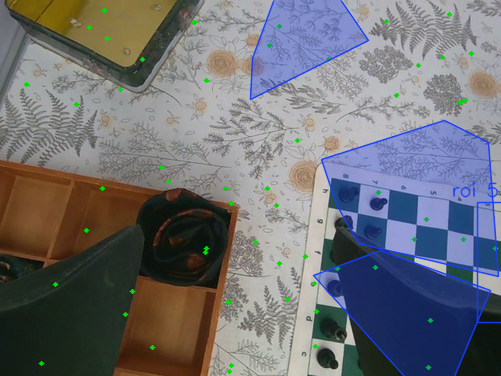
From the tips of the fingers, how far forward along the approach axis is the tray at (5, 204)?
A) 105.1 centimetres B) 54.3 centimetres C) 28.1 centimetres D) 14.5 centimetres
D
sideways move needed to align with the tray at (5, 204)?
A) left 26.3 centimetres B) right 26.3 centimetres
A
